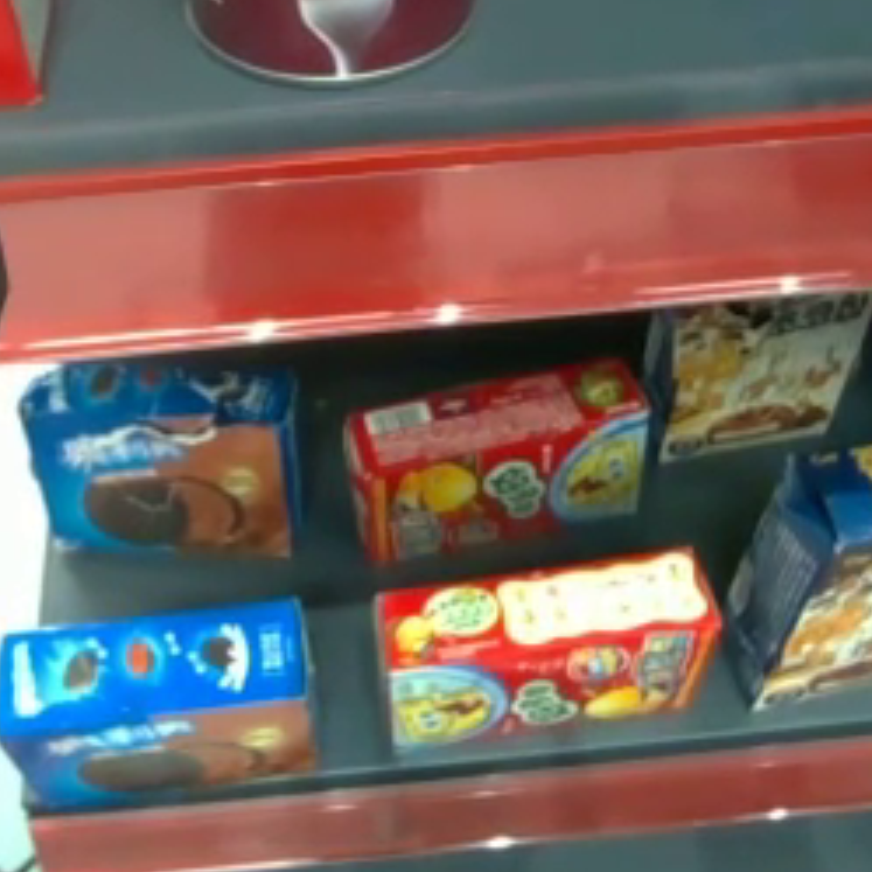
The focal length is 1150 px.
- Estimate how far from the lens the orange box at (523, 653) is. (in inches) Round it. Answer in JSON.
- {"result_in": 18}
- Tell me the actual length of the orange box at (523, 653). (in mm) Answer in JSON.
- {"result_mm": 139}
